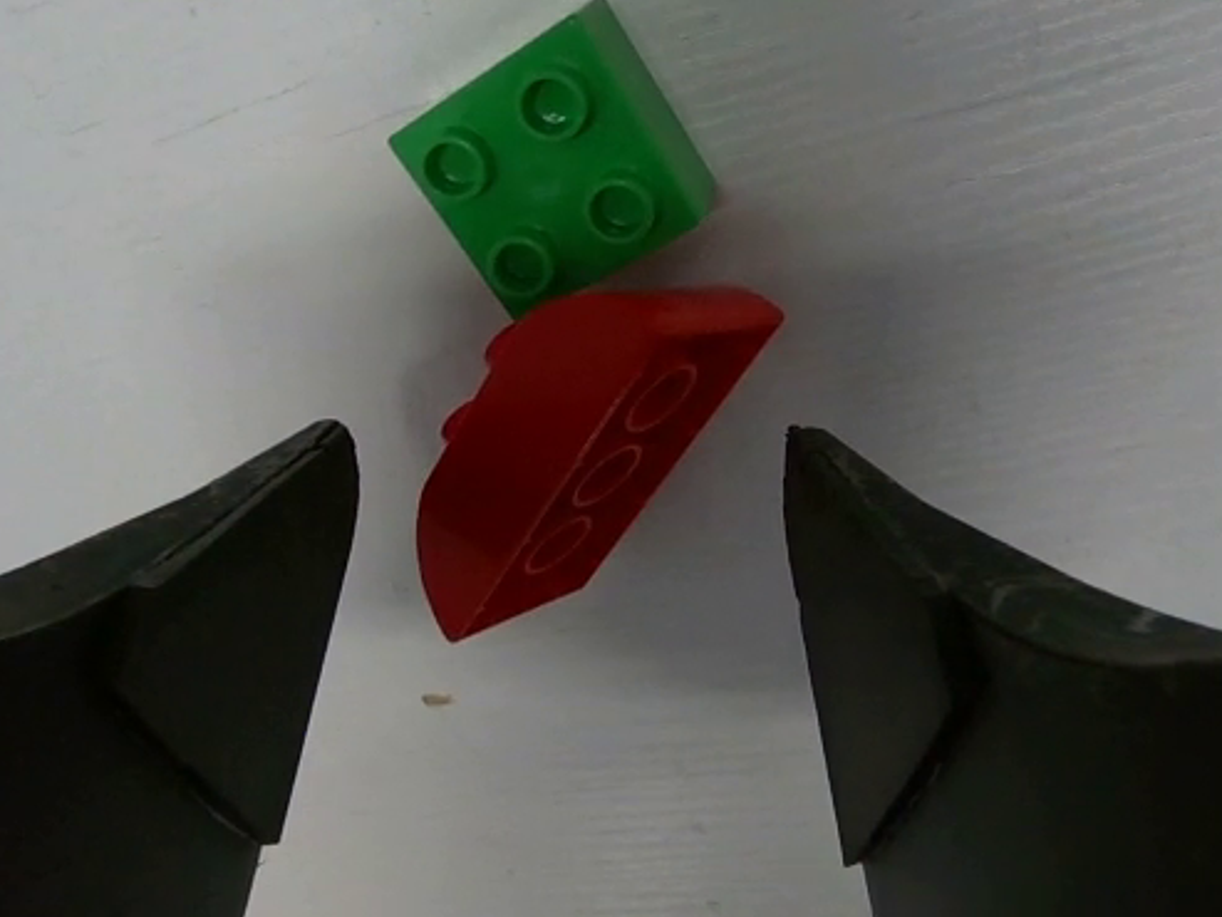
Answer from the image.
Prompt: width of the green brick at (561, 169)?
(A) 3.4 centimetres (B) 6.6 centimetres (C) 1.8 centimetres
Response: (A) 3.4 centimetres

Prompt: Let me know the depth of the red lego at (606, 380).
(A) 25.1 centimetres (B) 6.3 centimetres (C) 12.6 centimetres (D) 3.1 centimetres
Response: (C) 12.6 centimetres

